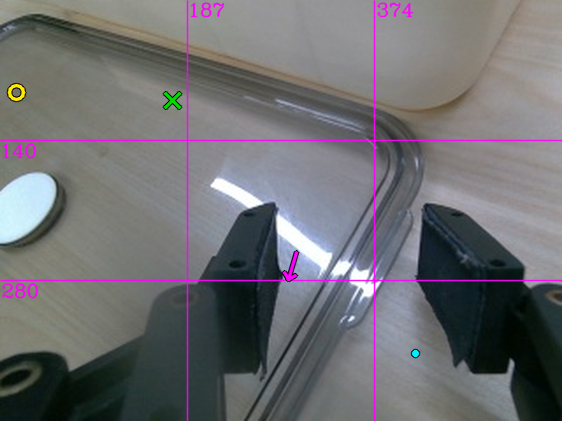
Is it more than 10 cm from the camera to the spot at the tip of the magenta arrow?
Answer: Yes.
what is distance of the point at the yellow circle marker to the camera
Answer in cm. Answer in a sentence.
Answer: The camera is 23.4 cm from the point at the yellow circle marker.
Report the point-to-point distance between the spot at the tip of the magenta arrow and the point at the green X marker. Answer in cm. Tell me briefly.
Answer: Estimated: 11.3 cm.
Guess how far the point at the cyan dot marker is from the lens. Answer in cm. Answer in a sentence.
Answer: The point at the cyan dot marker sits about 11.0 cm away.
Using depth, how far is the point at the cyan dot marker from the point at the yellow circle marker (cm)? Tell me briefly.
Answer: Roughly 25.4 cm.
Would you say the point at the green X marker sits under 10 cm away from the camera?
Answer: No.
